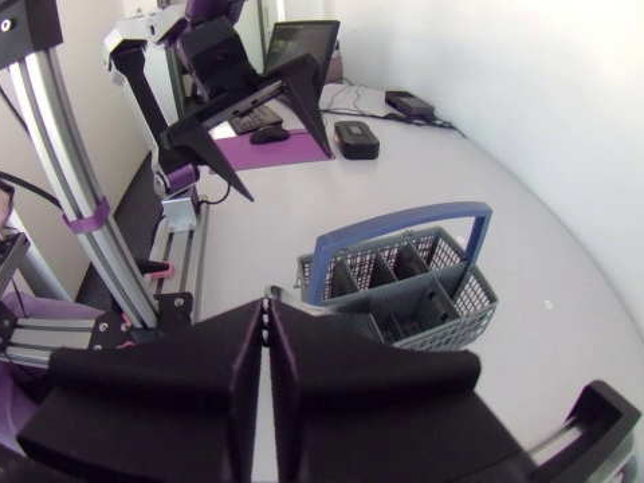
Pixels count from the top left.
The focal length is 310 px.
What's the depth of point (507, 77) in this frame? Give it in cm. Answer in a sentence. Along the camera's viewing axis, point (507, 77) is 72 centimeters out.
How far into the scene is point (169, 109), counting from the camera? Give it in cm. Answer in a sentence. From the lens, point (169, 109) is about 248 centimeters away.
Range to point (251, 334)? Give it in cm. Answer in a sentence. Point (251, 334) lies at roughly 7 centimeters from the camera.
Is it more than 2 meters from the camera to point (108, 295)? Nope
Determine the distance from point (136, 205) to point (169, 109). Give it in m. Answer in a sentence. The actual distance between point (136, 205) and point (169, 109) is close to 1.21 meters.
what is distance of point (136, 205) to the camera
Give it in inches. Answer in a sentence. The z-distance from the camera to point (136, 205) is 74 inches.
